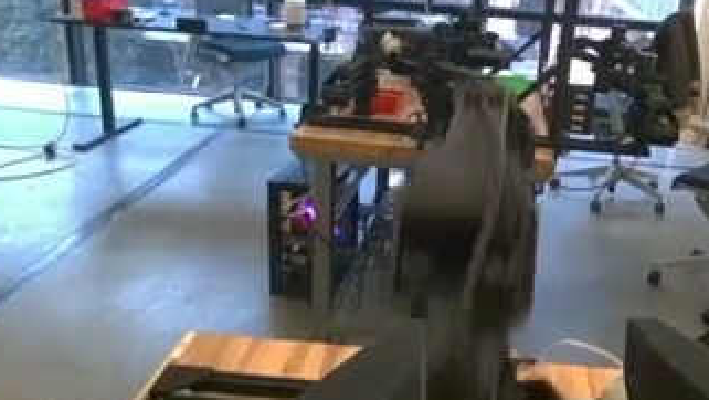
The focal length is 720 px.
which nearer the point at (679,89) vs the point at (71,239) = point at (679,89)
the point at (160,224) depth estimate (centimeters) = 359
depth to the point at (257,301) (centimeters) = 289
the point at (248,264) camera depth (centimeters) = 321
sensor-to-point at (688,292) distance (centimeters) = 296
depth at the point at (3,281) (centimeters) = 306
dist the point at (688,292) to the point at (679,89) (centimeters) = 89
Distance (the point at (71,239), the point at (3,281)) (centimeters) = 41
